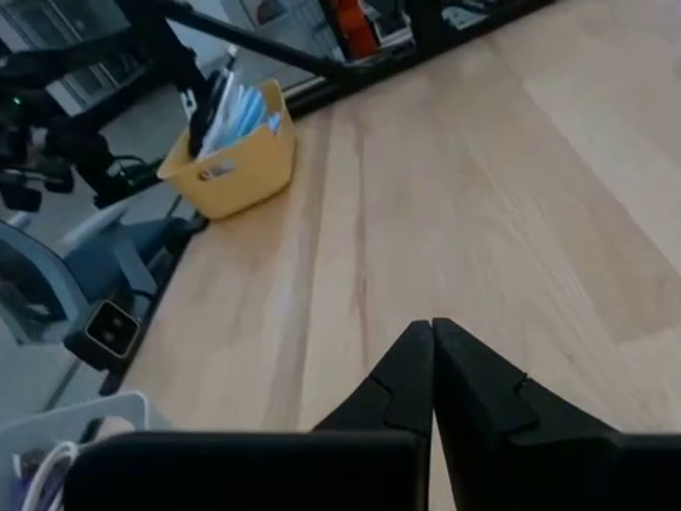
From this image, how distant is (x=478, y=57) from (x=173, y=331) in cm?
49.7

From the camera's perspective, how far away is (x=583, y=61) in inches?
17.64

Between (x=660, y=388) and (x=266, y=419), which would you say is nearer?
(x=660, y=388)

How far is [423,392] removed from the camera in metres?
0.067

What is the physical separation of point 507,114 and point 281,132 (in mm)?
263

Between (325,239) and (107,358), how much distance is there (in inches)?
8.49

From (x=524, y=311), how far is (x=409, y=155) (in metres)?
0.255

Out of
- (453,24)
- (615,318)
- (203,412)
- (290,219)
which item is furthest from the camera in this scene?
(453,24)

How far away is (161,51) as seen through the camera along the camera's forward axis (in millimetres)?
685

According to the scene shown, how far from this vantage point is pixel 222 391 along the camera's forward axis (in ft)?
1.119

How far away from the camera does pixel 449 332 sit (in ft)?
0.304

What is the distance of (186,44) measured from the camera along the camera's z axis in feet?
2.256

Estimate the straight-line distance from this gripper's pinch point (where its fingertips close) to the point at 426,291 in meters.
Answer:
0.211

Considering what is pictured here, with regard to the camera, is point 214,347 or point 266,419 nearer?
point 266,419

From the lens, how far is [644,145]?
317 mm

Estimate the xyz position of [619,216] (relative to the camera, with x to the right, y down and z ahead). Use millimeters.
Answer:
(181, -25, 280)

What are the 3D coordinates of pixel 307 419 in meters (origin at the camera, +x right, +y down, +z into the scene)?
(-0.020, 0.101, 0.284)

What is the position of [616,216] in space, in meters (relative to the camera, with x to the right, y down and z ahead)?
(0.180, -0.025, 0.282)

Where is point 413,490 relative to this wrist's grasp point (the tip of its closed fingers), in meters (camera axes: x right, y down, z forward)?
(-0.015, -0.001, -0.072)

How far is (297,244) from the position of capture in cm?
44.5

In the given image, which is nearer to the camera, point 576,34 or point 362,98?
point 576,34

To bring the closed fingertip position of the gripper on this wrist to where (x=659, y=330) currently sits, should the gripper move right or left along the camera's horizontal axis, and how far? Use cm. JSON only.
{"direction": "right", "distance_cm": 13.9}

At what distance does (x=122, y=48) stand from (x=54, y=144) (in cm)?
19.4

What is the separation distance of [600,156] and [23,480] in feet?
1.607

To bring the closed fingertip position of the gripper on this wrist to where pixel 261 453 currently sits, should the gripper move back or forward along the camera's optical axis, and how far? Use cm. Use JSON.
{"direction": "back", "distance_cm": 7.3}

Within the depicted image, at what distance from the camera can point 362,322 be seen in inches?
12.69

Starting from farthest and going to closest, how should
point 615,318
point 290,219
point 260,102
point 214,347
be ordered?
point 260,102
point 290,219
point 214,347
point 615,318
